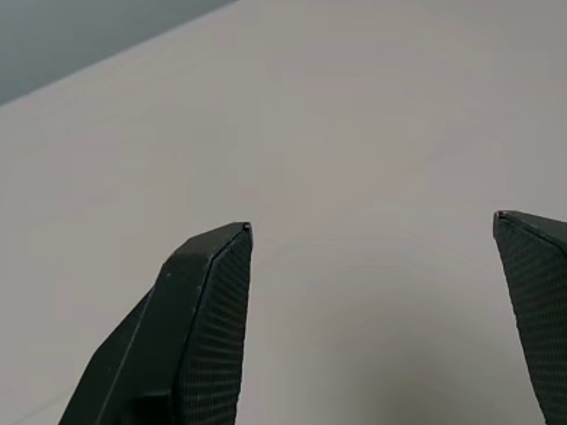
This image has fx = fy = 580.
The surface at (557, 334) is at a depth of 3.1in.
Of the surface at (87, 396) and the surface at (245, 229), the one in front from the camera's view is the surface at (87, 396).
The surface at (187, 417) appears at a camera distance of 2.6in.
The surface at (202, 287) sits 3.0in from the camera.
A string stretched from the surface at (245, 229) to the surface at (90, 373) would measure 1.5in.
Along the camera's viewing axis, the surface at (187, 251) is 3.3in out.
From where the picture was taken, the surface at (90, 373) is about 2.7in away.
